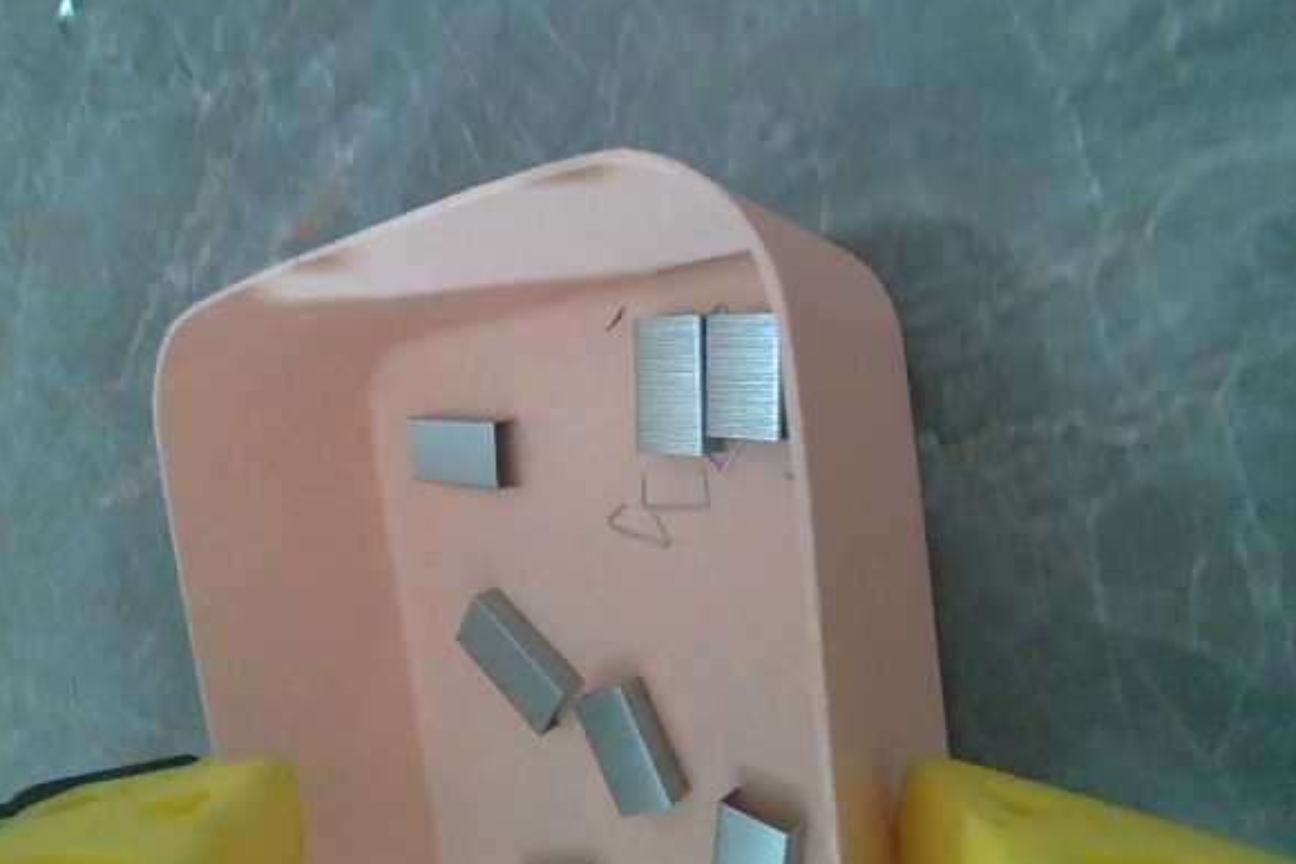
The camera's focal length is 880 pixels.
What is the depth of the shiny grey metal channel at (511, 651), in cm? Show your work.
Actual size ≈ 2.6 cm
Endpoints: (470, 603), (560, 708)
Apparent size = √((560 - 470)² + (708 - 603)²) = 138 px
Depth = focal length × actual size / apparent size = 880 × 2.6 / 138 = 16.6 cm
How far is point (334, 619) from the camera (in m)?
0.17
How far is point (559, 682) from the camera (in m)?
0.16
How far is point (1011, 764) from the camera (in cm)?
11.4
